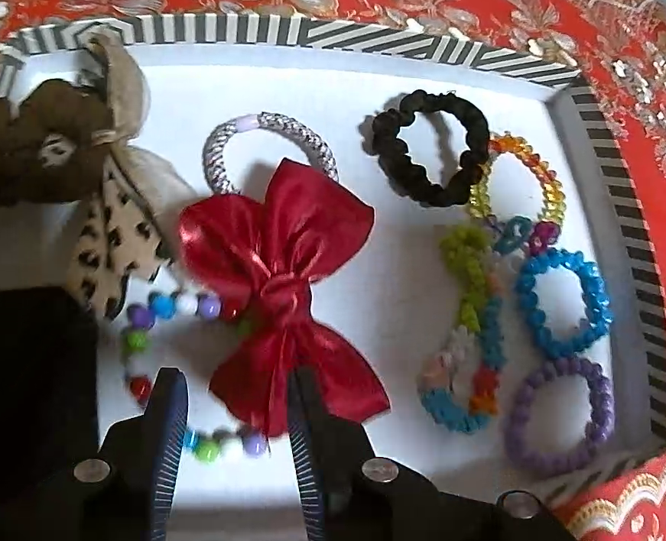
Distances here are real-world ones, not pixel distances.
Tell me how far it is between the point at (546, 325) and the point at (145, 276).
The vector from the point at (546, 325) to the point at (145, 276) has a length of 19.0 cm.
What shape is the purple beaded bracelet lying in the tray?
It is a round ring.
camera distance: the striped tray located at (315, 35) less than the red bow located at (281, 283)? (Y/N)
N
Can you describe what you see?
My gripper is over a white tray with a striped rim, which holds a shiny red bow, hair ties, beaded bracelets and other accessories, all on a red patterned cloth.
Estimate the real-world distance between the striped tray located at (315, 35) and the red bow located at (281, 283).
As the crow flies, the striped tray located at (315, 35) to the red bow located at (281, 283) is 13.2 cm.
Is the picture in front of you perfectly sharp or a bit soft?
A bit soft and grainy
